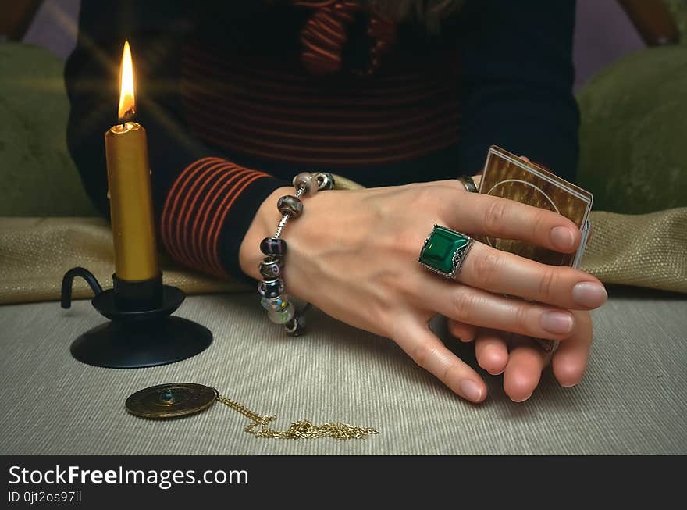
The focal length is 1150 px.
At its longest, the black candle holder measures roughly three inches.
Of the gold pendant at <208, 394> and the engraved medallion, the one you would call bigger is the gold pendant.
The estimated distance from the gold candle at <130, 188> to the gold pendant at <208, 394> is four inches.
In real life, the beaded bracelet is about three inches long.
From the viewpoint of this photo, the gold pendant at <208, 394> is twenty inches away.
